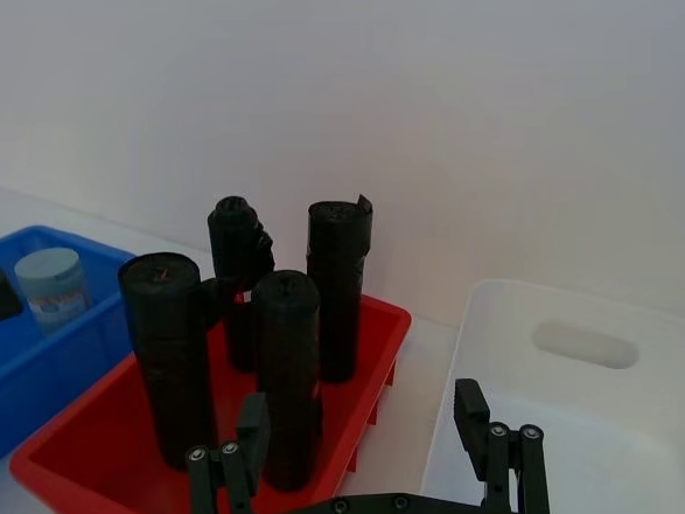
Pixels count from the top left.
[request] Which is further into the scene, pixel x=169, y=113 or pixel x=619, y=76?
[reply] Pixel x=169, y=113
[request] how about pixel x=566, y=512, is it farther than 30 inches from the camera
[reply] No
[request] How big is the depth gap between pixel x=228, y=1 and pixel x=608, y=110?
[reply] 3.2 inches
[request] does the camera sit more than 10 inches from pixel x=684, y=261
[reply] Yes
